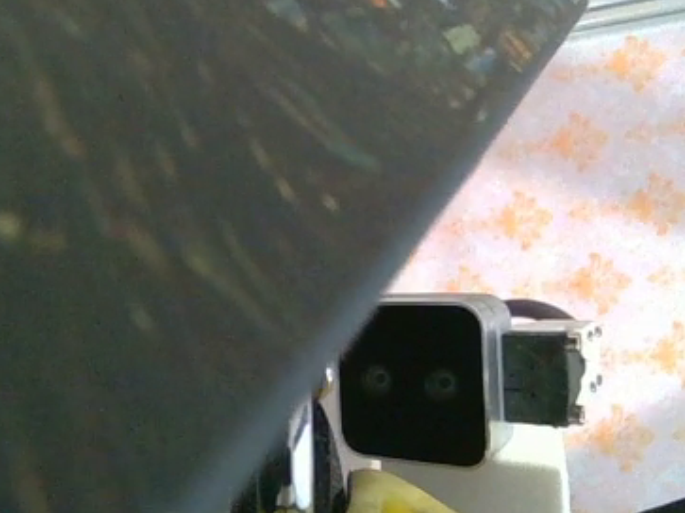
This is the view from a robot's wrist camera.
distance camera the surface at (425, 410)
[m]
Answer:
0.194 m or so.
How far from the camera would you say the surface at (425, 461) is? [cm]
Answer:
That's 19.5 cm.
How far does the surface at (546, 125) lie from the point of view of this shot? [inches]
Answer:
29.8 in.
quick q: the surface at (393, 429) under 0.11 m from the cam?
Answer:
No
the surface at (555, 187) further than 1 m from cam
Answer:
No
